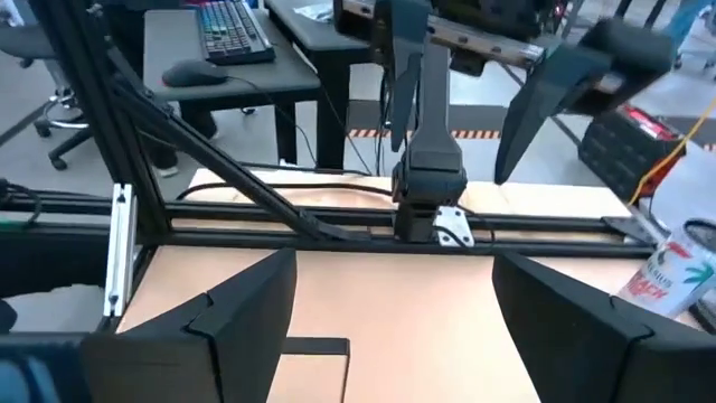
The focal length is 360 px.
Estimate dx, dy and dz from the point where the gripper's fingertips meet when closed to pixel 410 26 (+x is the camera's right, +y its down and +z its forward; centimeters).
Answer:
(1.6, -11.6, 9.1)

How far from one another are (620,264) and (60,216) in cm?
82.0

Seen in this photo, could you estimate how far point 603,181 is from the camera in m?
2.242

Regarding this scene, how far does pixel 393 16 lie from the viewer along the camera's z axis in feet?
0.662

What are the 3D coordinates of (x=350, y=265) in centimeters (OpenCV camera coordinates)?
(-1.4, 8.5, 49.6)

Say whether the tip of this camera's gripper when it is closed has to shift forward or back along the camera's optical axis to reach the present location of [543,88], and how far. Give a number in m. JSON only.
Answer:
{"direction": "forward", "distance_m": 0.088}

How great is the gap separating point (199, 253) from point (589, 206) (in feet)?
2.094

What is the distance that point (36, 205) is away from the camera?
49.3 cm

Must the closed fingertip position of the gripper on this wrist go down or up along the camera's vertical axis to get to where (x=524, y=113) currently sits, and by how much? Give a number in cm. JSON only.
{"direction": "up", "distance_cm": 6.7}

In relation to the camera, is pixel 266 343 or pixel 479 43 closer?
pixel 266 343

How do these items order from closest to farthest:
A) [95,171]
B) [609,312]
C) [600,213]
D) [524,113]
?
[609,312]
[524,113]
[600,213]
[95,171]

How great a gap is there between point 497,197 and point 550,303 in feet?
1.941

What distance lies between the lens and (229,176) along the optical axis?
41.8 cm

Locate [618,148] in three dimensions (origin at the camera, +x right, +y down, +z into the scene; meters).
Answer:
(1.512, -0.323, 2.123)

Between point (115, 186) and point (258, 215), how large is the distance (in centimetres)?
18.0

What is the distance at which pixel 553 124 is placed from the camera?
279.3 centimetres

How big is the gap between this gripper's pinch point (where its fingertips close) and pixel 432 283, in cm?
39.5

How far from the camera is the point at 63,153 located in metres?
1.931

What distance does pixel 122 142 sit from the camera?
0.380 meters

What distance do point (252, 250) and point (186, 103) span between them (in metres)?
0.342

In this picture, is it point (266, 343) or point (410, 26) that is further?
point (410, 26)

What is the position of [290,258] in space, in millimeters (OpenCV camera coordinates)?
(-19, 15, 100)

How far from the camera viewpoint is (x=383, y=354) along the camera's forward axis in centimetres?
40.5

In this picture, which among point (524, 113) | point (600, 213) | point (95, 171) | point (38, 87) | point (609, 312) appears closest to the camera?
point (609, 312)

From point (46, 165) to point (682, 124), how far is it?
4.342 metres

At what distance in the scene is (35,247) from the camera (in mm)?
487

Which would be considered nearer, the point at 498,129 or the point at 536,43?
the point at 536,43
